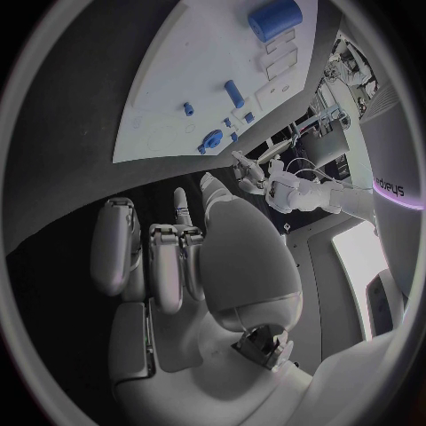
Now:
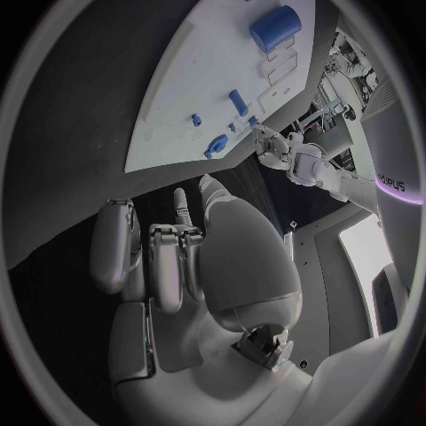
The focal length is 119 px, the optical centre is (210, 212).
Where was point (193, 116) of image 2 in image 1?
[185, 105]
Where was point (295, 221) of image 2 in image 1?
[289, 223]
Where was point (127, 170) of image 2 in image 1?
[115, 161]
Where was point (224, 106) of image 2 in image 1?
[219, 97]
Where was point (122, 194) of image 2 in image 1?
[111, 187]
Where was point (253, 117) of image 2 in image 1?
[249, 114]
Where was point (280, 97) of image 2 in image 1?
[278, 94]
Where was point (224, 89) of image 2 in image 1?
[219, 78]
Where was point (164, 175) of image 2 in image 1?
[155, 168]
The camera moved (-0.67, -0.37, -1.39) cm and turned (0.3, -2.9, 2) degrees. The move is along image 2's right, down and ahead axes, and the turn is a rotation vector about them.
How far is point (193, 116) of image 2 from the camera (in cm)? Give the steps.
Same point in image 1: (185, 105)
Lens distortion: too large to triangulate
Depth by eye ~ 16.1 cm
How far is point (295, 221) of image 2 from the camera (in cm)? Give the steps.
Same point in image 1: (289, 223)
Lens distortion: too large to triangulate
Depth by eye ~ 224.5 cm
